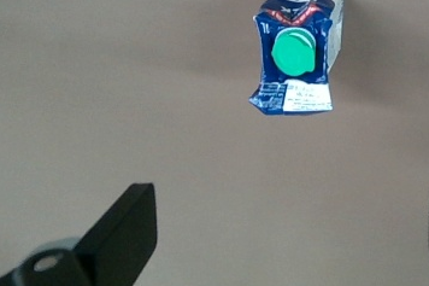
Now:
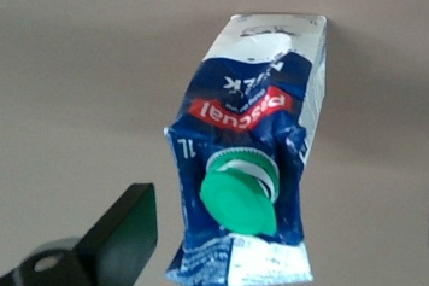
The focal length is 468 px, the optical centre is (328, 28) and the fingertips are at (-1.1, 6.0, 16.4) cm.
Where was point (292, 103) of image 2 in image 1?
[323, 10]
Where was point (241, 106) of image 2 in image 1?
[292, 18]
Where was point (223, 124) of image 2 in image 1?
[283, 22]
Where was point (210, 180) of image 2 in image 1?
[278, 42]
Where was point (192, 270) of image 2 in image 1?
[264, 97]
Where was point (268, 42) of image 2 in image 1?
out of view
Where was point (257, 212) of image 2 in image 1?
[305, 57]
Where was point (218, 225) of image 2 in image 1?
[279, 74]
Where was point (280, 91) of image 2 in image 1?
[316, 5]
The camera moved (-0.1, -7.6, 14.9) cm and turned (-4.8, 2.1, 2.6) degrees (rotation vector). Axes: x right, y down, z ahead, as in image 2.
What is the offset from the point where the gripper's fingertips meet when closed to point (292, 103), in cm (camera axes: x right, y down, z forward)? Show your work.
In image 1: (323, 10)
Lens distortion: small
With the camera's turn undone = (323, 10) rotated by (4.8, -2.1, -2.6) degrees = (304, -29)
Shift in y = -29 - 103 = -132 px
Pixels from centre = -29 - 28 = -57 px
Depth = (focal length × move down - pixels from centre × move ahead) / shift = (468 × (-7.6) - (-57) × 14.9) / (-132) = (-3556.8 - (-849.3)) / (-132) = -2707.5 / (-132) = 20.5 cm
Right of the camera = (x - centre x) × depth / focal length = (292 - 328) × 20.5 / 468 = -1.6 cm
Down from the camera = (y - centre y) × depth / focal length = (103 - 28) × 20.5 / 468 = 3.3 cm
From the fingertips = (right, down, depth) - fingertips = (-1.6, 3.3, 20.5) - (-1.1, 6.0, 16.4) = (-0.5, -2.7, 4.1) cm
Would the fingertips close on that exact spot? no
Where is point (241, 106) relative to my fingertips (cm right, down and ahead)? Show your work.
In image 1: (292, 18)
Lens distortion: small
With the camera's turn undone = (292, 18) rotated by (4.8, -2.1, -2.6) degrees = (273, -19)
Shift in y = -19 - 106 = -125 px
Pixels from centre = -19 - 28 = -47 px
Depth = (focal length × move down - pixels from centre × move ahead) / shift = (468 × (-7.6) - (-47) × 14.9) / (-125) = (-3556.8 - (-700.3)) / (-125) = -2856.5 / (-125) = 22.9 cm
Right of the camera = (x - centre x) × depth / focal length = (241 - 328) × 22.9 / 468 = -4.3 cm
Down from the camera = (y - centre y) × depth / focal length = (106 - 28) × 22.9 / 468 = 3.8 cm
From the fingertips = (right, down, depth) - fingertips = (-4.3, 3.8, 22.9) - (-1.1, 6.0, 16.4) = (-3.2, -2.2, 6.5) cm
Would the fingertips close on that exact spot? no
